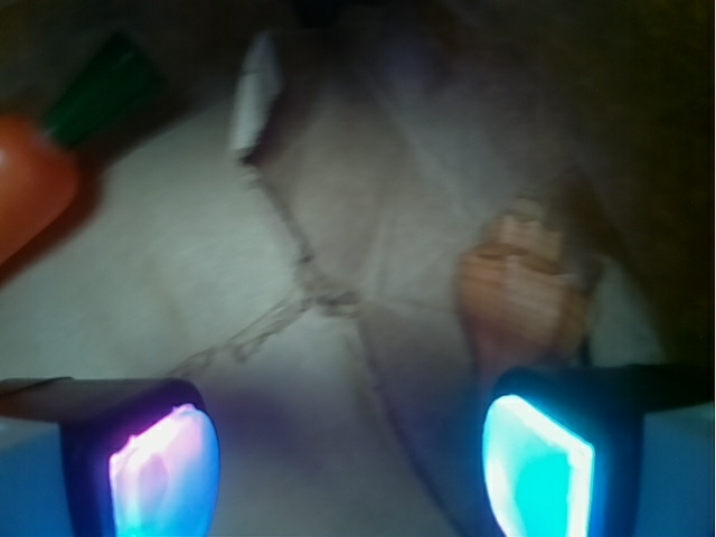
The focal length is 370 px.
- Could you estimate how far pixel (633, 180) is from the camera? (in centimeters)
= 9.3
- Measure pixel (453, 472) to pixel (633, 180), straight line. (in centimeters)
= 9.2
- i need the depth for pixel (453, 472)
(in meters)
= 0.096
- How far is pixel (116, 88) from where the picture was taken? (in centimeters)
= 9.2
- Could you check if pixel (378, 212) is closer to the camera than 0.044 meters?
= no
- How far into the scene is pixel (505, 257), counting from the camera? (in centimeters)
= 8.9
